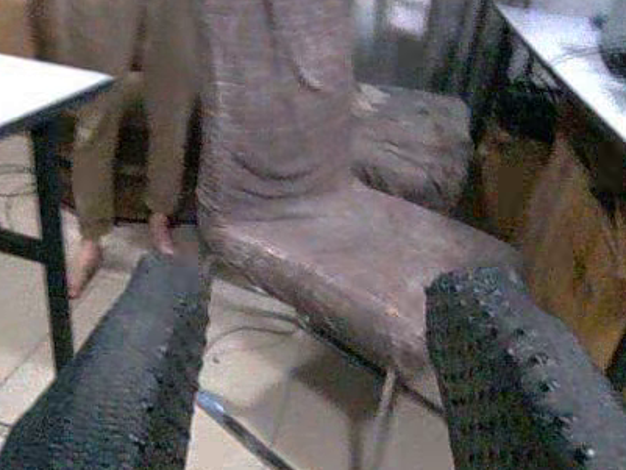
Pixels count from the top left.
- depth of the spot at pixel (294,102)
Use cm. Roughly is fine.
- 108 centimeters
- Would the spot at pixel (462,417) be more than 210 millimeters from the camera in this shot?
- no
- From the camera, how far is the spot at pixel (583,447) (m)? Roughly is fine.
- 0.06 meters
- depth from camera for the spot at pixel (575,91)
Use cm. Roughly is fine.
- 100 centimeters
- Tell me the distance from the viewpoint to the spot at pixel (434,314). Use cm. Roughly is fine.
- 10 centimeters
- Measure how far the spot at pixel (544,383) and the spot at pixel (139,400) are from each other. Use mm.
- 44 millimeters
